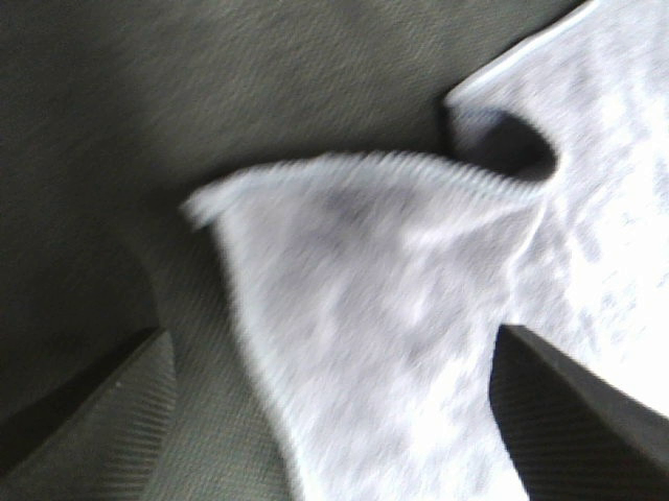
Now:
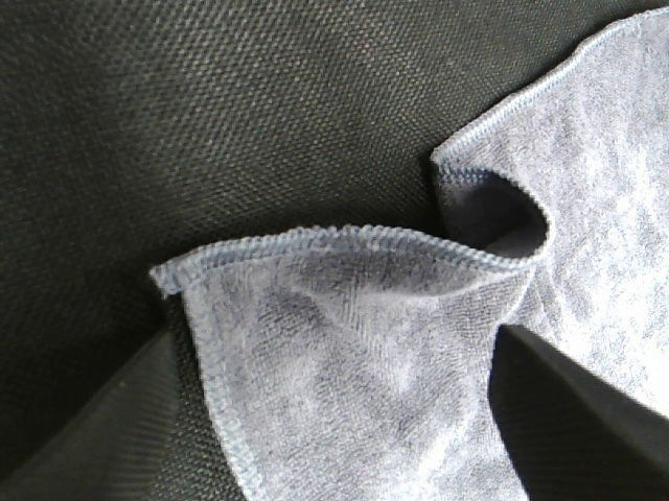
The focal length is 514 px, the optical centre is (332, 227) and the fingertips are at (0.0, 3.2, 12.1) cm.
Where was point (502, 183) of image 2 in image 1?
[516, 122]
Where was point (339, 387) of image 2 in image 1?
[356, 316]
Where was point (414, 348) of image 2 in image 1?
[428, 283]
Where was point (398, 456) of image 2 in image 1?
[409, 383]
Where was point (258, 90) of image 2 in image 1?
[280, 30]
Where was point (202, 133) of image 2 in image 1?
[230, 68]
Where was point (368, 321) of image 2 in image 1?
[386, 254]
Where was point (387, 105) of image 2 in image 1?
[404, 46]
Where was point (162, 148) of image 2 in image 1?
[194, 83]
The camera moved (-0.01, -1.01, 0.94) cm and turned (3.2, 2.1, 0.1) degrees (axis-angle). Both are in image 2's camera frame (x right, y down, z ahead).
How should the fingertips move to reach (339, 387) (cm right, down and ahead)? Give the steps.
In image 1: (356, 316)
Lens distortion: small
Without the rotation = (356, 316) rotated by (-3.2, -2.1, -0.1) degrees = (337, 346)
Parallax in y = 346 - 387 = -41 px
Pixels from centre = 346 - 227 = 119 px
Depth = (focal length * move down - pixels from centre * move ahead) / parallax = (514 * (-1.01) - 119 * 0.94) / (-41) = (-519.14 - 111.86) / (-41) = -631 / (-41) = 15.4 cm
Right of the camera = (x - centre x) * depth / focal length = (339 - 332) * 15.4 / 514 = 0.2 cm
Down from the camera = (y - centre y) * depth / focal length = (387 - 227) * 15.4 / 514 = 4.8 cm
Offset = (right, down, depth) - fingertips = (0.2, 4.8, 15.4) - (0.0, 3.2, 12.1) = (0.2, 1.6, 3.3) cm
Between the fingers? no
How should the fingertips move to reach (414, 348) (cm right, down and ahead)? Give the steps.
In image 1: (428, 283)
Lens distortion: small
Without the rotation = (428, 283) rotated by (-3.2, -2.1, -0.1) degrees = (409, 312)
Parallax in y = 312 - 348 = -36 px
Pixels from centre = 312 - 227 = 85 px
Depth = (focal length * move down - pixels from centre * move ahead) / parallax = (514 * (-1.01) - 85 * 0.94) / (-36) = (-519.14 - 79.9) / (-36) = -599.04 / (-36) = 16.6 cm
Right of the camera = (x - centre x) * depth / focal length = (414 - 332) * 16.6 / 514 = 2.6 cm
Down from the camera = (y - centre y) * depth / focal length = (348 - 227) * 16.6 / 514 = 3.9 cm
Offset = (right, down, depth) - fingertips = (2.6, 3.9, 16.6) - (0.0, 3.2, 12.1) = (2.6, 0.7, 4.5) cm
Between the fingers? no
